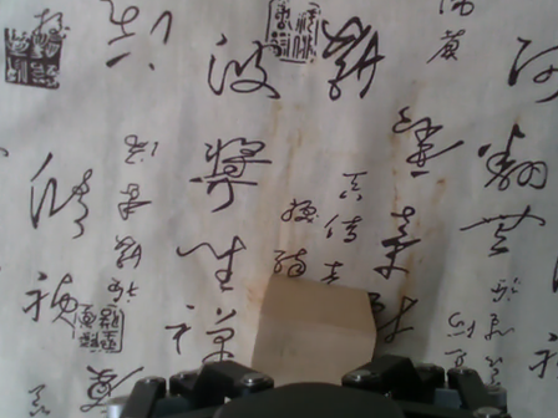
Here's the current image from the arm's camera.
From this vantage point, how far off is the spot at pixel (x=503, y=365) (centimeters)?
Close to 32.6 cm.

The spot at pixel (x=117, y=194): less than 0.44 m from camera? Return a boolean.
true

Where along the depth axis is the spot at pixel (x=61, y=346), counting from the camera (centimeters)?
Roughly 34.0 cm from the viewpoint.

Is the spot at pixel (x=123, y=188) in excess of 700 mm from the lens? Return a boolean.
false

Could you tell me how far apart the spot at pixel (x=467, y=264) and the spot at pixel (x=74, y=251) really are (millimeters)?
Around 225 mm, point to point.

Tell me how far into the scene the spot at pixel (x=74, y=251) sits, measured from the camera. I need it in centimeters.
Looks like 33.1 cm.

